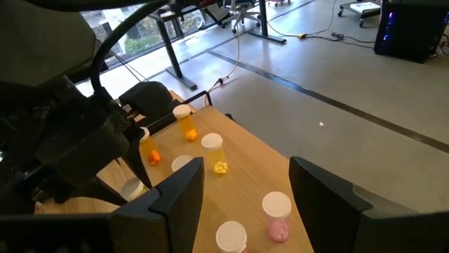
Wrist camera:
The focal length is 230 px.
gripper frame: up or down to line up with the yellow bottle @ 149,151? down
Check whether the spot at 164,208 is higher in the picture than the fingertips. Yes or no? no
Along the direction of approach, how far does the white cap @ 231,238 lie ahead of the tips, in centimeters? ~5.1 cm
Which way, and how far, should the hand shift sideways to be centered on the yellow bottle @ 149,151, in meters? 0.135 m to the left
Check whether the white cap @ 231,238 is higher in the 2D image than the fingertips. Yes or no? no
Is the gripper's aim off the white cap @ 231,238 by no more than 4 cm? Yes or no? no
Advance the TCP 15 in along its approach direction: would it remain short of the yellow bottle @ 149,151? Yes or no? no
